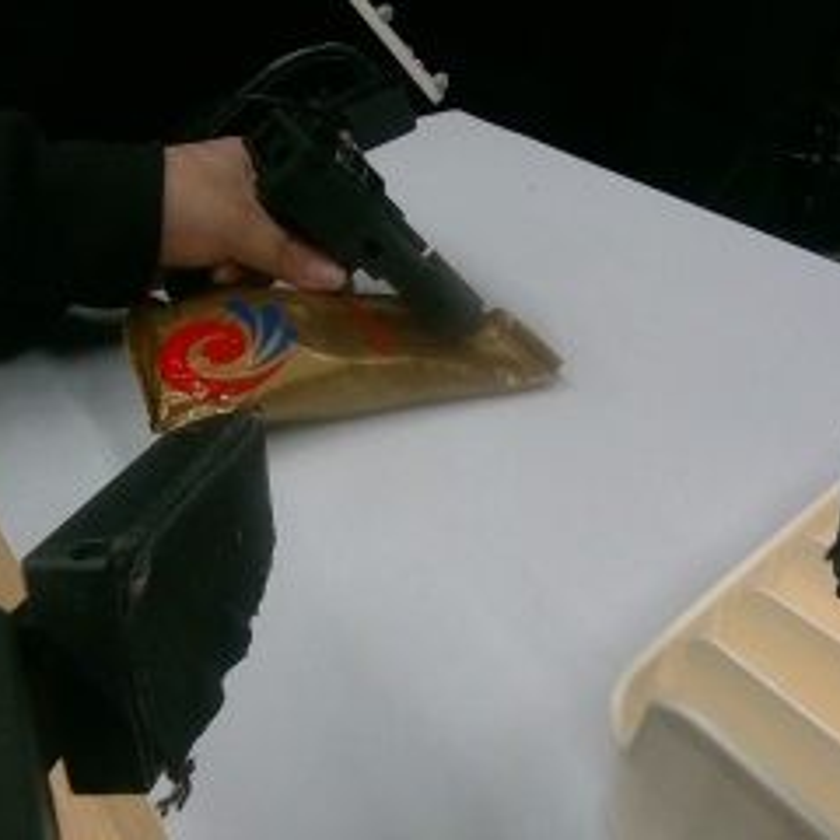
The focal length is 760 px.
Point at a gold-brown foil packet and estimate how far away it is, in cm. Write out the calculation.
Location: (295, 355)
Opposite edges: (133, 365), (531, 332)
Size in the image = √((531 - 133)² + (365 - 332)²) = 399 px
True size ≈ 18.4 cm
Distance = focal length × true size / size in the image = 760 × 18.4 / 399 = 35.0 cm
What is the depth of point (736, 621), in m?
0.214
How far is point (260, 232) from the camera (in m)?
0.341
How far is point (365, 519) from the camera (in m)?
0.303
